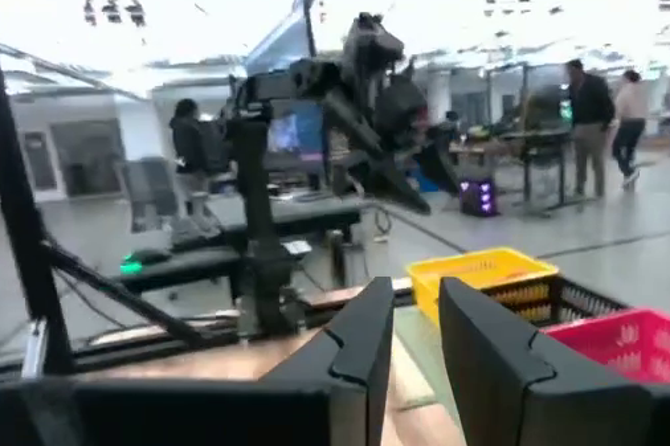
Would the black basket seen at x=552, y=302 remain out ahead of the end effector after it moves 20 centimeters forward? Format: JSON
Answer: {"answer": true}
